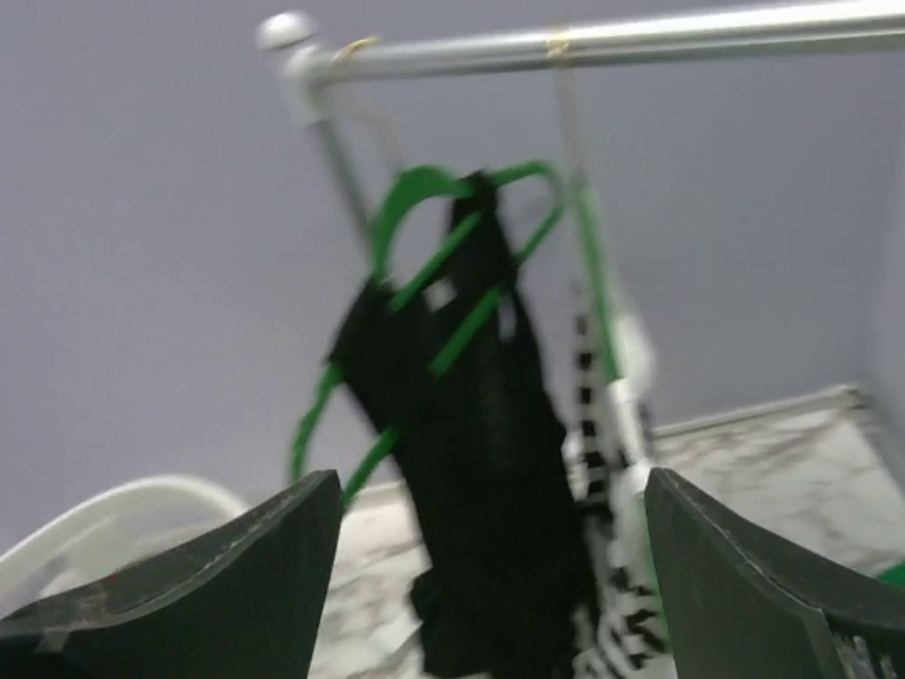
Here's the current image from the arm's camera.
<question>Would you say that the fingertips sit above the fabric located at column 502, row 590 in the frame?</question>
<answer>Yes.</answer>
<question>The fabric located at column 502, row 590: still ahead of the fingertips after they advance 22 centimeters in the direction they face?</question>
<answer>No.</answer>
